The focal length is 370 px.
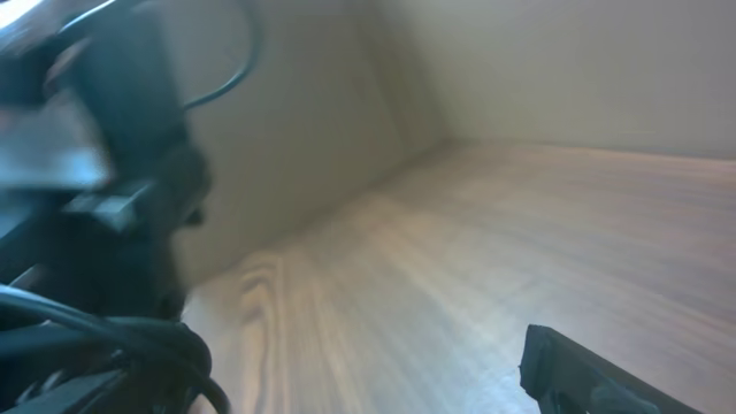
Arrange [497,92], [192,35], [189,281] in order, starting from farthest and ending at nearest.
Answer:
[189,281] > [192,35] > [497,92]

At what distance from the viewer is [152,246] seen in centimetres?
15.4

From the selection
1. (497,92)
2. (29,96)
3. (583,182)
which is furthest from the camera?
(497,92)

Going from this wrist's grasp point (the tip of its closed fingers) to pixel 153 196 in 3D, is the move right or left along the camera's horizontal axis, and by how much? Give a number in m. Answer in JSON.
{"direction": "left", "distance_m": 0.086}

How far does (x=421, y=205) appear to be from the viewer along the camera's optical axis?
0.727 m

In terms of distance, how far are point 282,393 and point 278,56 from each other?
2.347 ft

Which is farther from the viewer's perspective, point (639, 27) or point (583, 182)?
point (583, 182)

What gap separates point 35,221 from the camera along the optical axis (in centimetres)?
12.7

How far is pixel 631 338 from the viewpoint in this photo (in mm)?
311

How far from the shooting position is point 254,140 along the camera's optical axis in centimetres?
88.1

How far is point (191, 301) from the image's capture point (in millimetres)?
830

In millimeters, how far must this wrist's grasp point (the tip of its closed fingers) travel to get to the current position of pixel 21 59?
145

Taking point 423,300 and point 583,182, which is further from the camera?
point 583,182

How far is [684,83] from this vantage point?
1.489ft

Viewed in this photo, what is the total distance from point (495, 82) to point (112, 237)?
74.8 centimetres

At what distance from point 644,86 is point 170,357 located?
623 mm

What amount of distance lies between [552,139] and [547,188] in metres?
0.167

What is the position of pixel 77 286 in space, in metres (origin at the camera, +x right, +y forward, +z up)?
(-0.110, 0.141, -0.031)

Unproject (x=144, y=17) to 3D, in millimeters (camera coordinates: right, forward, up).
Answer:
(-106, 178, 91)

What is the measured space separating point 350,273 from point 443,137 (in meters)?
0.549

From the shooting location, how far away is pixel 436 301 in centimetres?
46.5

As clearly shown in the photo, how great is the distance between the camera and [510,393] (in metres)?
0.318

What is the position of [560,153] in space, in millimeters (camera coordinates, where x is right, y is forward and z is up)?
(346, 653, 93)

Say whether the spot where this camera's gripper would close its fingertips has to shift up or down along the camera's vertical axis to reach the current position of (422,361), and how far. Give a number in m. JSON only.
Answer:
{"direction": "down", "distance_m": 0.129}

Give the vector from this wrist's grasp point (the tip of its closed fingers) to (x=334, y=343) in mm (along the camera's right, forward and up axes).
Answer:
(-39, 389, -143)

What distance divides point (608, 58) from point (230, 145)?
74.6cm

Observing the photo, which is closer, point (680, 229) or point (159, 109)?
point (159, 109)
